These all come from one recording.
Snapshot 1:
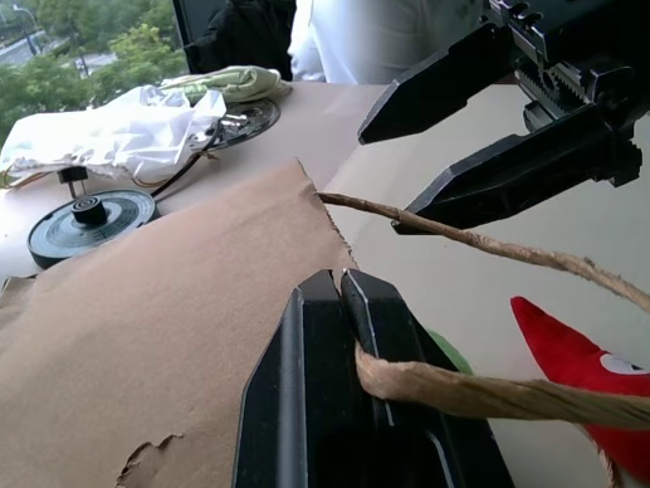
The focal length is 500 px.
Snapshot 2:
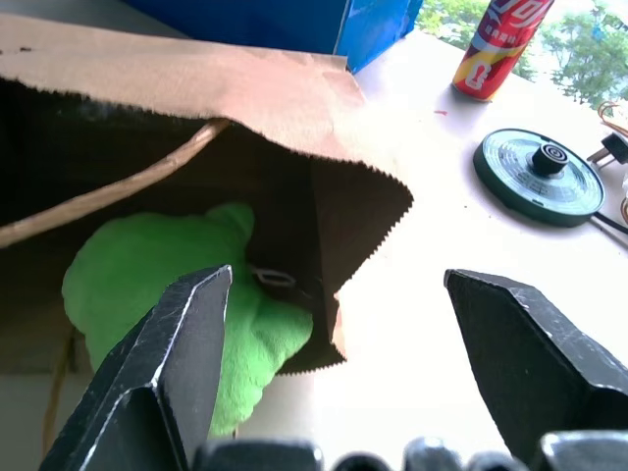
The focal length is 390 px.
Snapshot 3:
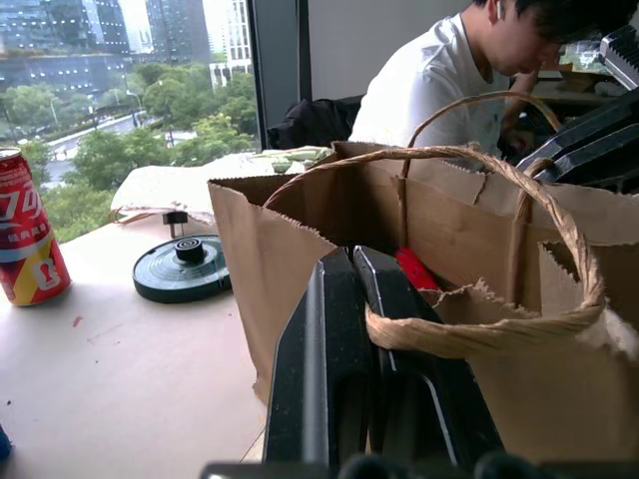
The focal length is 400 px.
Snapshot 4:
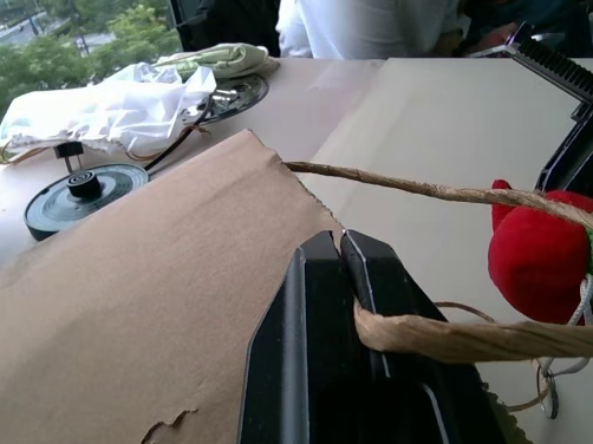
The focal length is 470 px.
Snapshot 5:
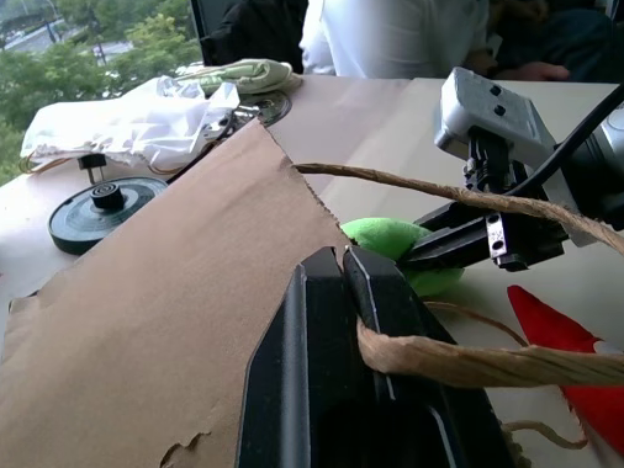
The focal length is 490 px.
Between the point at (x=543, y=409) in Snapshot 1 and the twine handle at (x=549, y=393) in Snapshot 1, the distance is 0.002m.
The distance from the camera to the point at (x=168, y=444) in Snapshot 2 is 0.060m.
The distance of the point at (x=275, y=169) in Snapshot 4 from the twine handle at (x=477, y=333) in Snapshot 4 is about 0.109m.
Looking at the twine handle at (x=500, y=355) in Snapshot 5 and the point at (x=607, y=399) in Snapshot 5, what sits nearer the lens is the twine handle at (x=500, y=355) in Snapshot 5.
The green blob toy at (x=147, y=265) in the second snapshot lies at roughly 0.147m from the camera.
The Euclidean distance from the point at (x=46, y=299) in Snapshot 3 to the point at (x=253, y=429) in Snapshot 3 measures 0.311m.
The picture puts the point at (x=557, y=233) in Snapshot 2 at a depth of 0.320m.
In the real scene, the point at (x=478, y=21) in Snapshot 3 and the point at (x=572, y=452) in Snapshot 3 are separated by 0.903m, point to point.
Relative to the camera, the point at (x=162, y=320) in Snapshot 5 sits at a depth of 0.139m.
